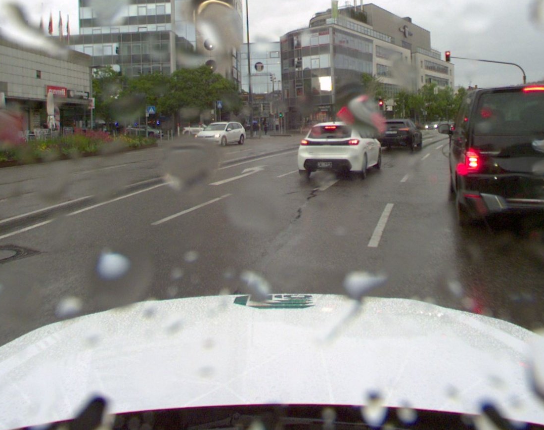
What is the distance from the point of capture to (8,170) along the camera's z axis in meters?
16.3

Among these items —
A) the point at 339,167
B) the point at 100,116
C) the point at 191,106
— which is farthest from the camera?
the point at 100,116

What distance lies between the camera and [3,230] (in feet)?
23.8

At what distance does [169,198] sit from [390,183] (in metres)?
4.98

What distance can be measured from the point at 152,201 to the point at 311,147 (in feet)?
14.2

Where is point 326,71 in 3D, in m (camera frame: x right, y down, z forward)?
(8.54, -22.18, 72.65)

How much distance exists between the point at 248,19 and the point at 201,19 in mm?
38032

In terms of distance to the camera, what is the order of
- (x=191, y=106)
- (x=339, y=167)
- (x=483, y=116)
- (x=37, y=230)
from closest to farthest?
(x=483, y=116)
(x=37, y=230)
(x=339, y=167)
(x=191, y=106)

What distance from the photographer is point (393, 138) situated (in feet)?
69.6

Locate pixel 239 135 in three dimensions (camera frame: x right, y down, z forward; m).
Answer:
(-2.07, -4.94, 29.78)

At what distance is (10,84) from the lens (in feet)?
103

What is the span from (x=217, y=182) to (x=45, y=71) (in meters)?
30.8

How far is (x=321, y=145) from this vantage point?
1164 centimetres

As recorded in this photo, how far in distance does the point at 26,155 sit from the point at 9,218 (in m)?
11.5

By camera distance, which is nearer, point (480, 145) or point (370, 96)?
point (480, 145)

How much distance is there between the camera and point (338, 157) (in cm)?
1154

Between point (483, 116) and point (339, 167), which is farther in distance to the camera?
point (339, 167)

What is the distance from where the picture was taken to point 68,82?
129 feet

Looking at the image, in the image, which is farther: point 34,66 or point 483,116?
point 34,66

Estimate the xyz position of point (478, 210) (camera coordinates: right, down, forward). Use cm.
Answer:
(255, -9, 608)

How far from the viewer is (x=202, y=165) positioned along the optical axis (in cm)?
1654

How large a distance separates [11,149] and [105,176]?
6.87 m

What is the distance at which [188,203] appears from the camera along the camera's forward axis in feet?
29.6
